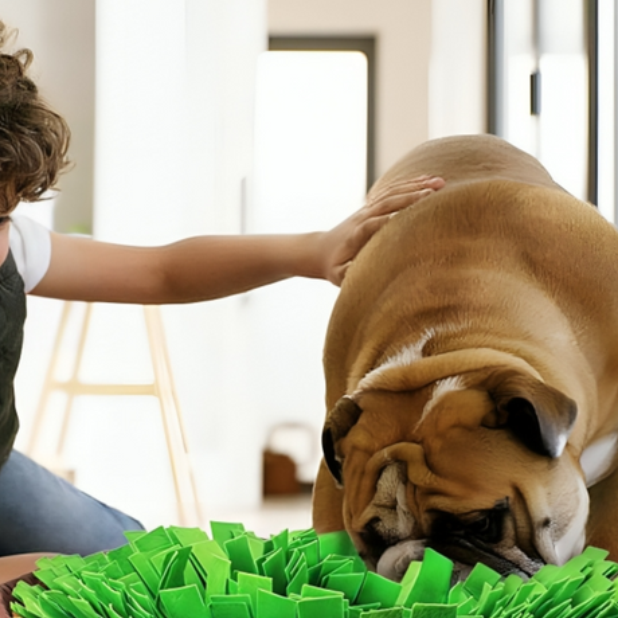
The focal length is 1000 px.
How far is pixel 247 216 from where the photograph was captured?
12.0 ft

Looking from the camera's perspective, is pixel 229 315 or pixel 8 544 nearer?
pixel 8 544

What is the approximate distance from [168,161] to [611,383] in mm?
2635

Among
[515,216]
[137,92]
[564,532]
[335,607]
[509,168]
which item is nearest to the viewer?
[335,607]

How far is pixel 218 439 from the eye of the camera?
3.62 meters

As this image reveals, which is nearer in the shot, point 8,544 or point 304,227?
point 8,544

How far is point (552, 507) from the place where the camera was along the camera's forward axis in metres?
0.90

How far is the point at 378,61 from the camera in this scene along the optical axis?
171 inches

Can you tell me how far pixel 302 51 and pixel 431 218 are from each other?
3309mm

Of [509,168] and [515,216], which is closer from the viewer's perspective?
[515,216]

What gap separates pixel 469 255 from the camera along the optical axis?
1092mm

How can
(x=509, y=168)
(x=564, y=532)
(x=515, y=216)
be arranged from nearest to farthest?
(x=564, y=532) → (x=515, y=216) → (x=509, y=168)

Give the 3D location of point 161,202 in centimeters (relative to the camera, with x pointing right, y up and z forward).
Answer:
(-51, 37, 347)

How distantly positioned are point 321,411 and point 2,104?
3.09 m

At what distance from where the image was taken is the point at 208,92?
3567mm

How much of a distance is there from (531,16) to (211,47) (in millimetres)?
1220

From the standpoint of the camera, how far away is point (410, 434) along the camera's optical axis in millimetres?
922

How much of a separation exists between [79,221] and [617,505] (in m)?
2.80

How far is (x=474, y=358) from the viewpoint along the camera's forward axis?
939mm

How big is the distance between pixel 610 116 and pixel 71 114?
203 centimetres

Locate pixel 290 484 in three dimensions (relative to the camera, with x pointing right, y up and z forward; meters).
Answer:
(-0.07, -0.66, 3.74)

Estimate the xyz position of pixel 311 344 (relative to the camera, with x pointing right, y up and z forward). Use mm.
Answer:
(8, -147, 4147)

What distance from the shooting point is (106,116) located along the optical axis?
3.46m
